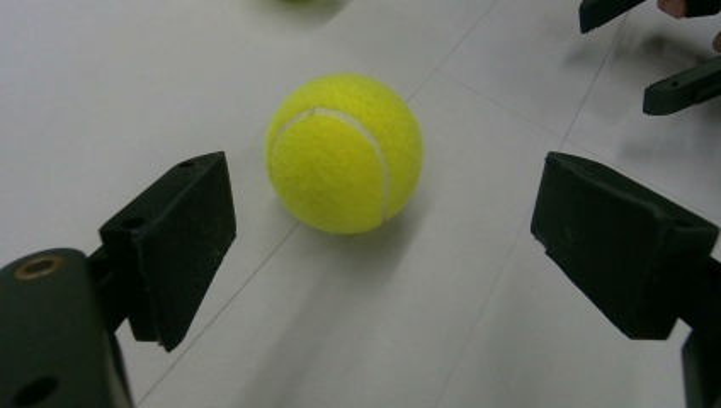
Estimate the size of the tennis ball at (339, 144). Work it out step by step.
Real size ~ 6.0 cm
Edges: (305, 85), (382, 220)
Size in the image = sqrt((382 - 305)**2 + (220 - 85)**2) = 155 px
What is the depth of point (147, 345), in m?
0.144
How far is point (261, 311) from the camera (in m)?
0.155
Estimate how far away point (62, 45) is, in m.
0.224
